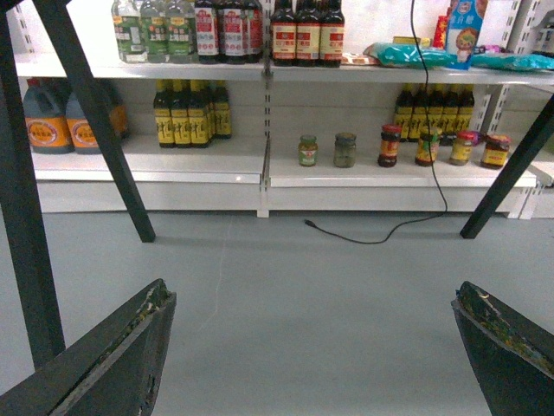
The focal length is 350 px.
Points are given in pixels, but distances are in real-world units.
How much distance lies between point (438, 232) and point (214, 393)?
87.9 cm

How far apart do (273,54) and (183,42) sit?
28.0cm

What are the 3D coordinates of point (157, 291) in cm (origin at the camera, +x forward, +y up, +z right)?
(9.2, -2.1, -3.3)

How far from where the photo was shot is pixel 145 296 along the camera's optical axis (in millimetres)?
86

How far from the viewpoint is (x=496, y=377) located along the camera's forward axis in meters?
0.08

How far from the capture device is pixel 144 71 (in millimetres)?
1006

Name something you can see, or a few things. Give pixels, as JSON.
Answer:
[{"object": "grey floor", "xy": [294, 294]}]

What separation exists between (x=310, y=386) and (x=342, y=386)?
0.211 feet

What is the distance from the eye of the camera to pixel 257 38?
1.15 metres

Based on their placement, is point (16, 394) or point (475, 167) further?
point (475, 167)

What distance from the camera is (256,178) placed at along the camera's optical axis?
1147mm

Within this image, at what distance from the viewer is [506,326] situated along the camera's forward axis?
0.08 m

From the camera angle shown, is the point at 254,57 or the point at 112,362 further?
the point at 254,57

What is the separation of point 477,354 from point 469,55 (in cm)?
122.4

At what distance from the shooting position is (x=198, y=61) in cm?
110.5

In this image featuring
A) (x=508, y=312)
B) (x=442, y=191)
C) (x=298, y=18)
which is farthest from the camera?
(x=442, y=191)

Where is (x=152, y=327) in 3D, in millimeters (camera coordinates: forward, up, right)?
(89, -29, -33)

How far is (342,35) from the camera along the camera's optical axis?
1.03m
